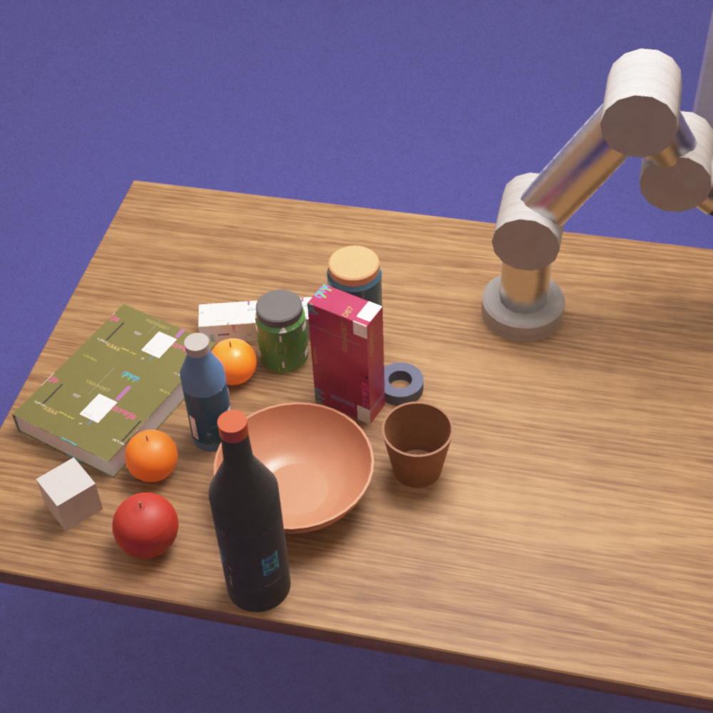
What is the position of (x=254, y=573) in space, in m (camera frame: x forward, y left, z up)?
(1.395, 0.114, -0.243)

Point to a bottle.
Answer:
(248, 521)

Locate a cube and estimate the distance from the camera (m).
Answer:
[70,494], 1.514 m

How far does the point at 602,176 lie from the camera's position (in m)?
1.533

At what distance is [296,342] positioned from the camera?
1672 millimetres

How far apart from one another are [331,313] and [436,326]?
0.276 metres

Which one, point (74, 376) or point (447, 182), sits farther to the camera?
point (447, 182)

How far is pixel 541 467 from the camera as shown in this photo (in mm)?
1586

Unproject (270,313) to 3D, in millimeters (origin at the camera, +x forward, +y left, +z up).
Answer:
(1647, 114, 57)

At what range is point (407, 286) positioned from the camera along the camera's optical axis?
1.821m

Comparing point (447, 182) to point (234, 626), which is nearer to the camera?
point (234, 626)

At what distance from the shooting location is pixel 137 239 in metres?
1.913

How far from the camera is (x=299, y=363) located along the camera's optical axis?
1704 mm

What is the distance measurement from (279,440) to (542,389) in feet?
1.187

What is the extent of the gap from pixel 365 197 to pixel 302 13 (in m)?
0.822

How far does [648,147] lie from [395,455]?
47.6cm

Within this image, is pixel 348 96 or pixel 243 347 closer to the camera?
pixel 243 347

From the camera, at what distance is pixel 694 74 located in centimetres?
319.2

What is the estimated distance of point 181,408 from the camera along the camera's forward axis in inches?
65.91
